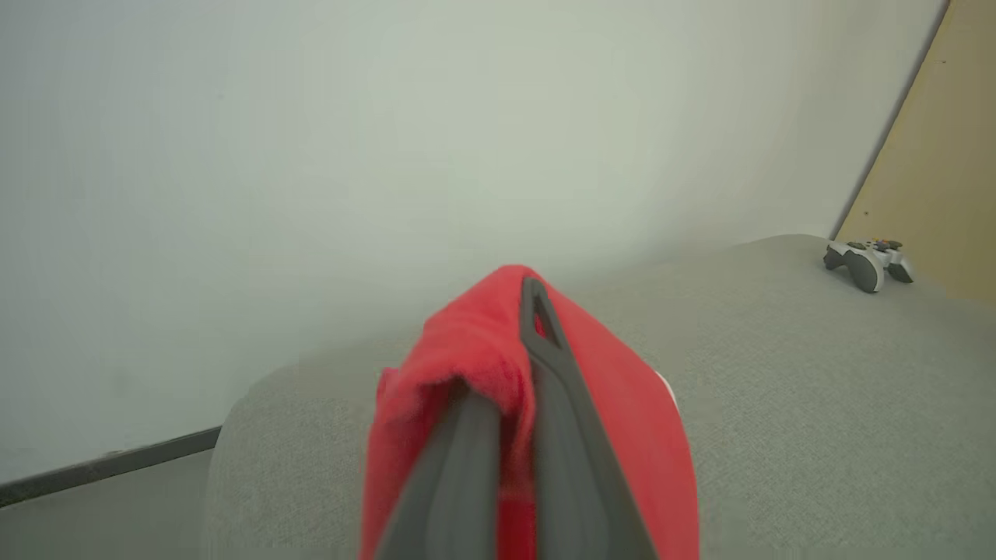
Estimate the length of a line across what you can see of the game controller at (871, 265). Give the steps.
True size ≈ 11.5 cm
Edges: (827, 268), (909, 264)
Size in the image = √((909 − 827)² + (268 − 264)²) = 82 px
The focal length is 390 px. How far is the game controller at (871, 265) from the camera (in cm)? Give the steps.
Depth = focal length × true size ÷ size in the image = 390 × 11.5 ÷ 82 = 54.7 cm
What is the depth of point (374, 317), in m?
0.68
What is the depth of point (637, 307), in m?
0.48
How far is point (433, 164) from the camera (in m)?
0.57
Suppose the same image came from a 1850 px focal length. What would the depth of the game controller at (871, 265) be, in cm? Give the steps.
Depth = focal length × true size ÷ size in the image = 1850 × 11.5 ÷ 82 = 259.5 cm
